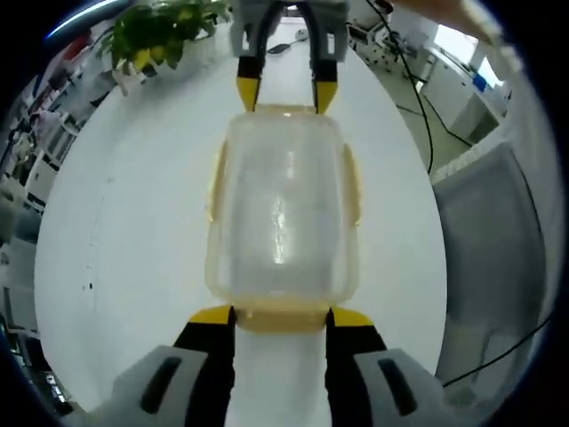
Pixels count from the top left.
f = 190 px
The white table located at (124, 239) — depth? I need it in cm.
21.8cm.
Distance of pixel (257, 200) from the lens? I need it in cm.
17.8cm.
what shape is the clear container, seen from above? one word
rectangular
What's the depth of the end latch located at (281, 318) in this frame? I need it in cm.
10.6cm.
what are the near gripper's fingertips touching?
the yellowish end of a clear plastic container
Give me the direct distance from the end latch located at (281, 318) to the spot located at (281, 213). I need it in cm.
9.7cm.
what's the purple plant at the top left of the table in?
the plant is green and yellow, not purple; can't see a pot clearly
